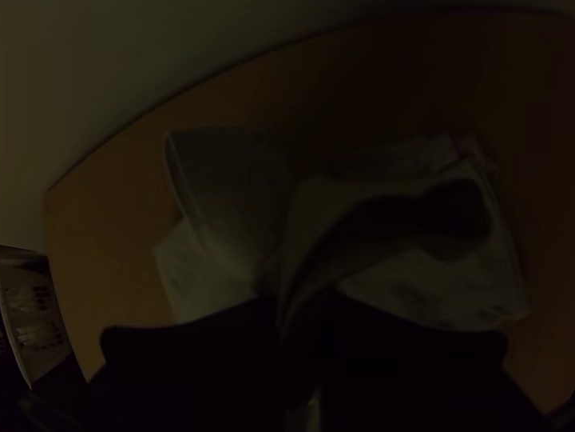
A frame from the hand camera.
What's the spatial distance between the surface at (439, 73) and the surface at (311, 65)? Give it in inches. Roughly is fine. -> ~6 inches
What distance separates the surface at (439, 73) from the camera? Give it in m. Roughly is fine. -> ~0.26 meters
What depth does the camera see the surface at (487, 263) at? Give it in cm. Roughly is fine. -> ~20 centimeters
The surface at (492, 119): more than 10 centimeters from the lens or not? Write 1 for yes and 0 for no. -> 1
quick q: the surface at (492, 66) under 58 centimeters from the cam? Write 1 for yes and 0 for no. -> 1
